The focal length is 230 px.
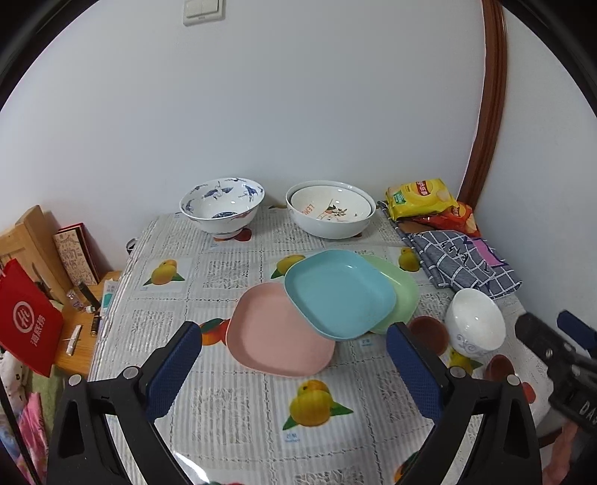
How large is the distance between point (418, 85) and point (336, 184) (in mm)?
368

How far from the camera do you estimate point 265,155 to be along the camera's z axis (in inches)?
19.55

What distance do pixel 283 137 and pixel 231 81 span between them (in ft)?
0.606

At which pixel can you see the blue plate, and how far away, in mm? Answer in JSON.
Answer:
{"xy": [338, 293], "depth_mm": 328}

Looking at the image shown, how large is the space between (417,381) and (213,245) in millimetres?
444

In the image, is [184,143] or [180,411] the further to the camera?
[184,143]

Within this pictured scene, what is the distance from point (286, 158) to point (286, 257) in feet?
0.817

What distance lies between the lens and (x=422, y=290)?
0.380m

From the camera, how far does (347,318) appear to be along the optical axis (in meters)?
0.296

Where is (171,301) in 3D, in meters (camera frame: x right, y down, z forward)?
(-0.207, 0.070, 0.342)

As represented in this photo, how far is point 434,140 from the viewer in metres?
0.502

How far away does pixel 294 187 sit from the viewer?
1.686 ft

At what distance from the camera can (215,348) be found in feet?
0.954

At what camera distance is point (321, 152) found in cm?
50.9

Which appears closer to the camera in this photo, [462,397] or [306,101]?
[462,397]

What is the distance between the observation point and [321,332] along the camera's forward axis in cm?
25.4

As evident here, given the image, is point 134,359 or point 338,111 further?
point 338,111

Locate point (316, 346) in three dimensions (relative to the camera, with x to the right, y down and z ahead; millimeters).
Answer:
(29, 117, 292)
